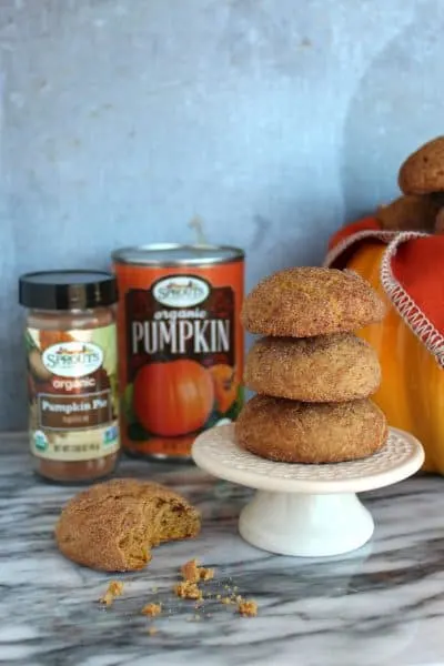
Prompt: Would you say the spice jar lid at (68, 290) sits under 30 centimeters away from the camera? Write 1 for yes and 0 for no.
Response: 0

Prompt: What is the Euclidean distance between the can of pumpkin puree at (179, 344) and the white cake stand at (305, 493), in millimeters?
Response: 166 millimeters

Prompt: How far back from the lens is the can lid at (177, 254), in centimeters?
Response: 79.8 centimeters

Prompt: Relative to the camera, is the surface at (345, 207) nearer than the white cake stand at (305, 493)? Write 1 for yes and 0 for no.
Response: 0

